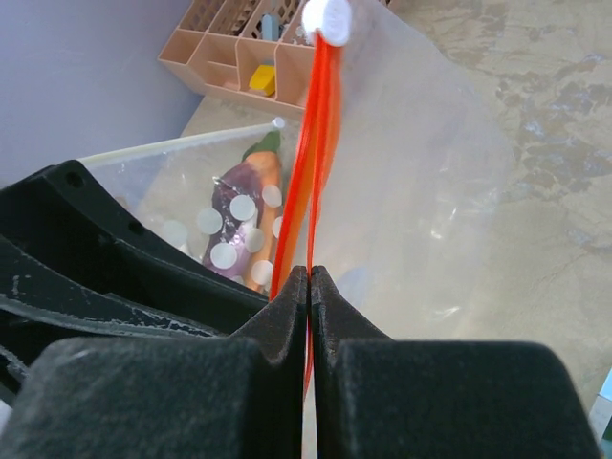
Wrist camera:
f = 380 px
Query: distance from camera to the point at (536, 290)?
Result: Maybe 36.8 cm.
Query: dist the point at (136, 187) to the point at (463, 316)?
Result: Looks like 36.7 cm.
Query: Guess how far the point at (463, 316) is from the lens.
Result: Around 38.8 cm.
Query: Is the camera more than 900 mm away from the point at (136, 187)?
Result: Nope.
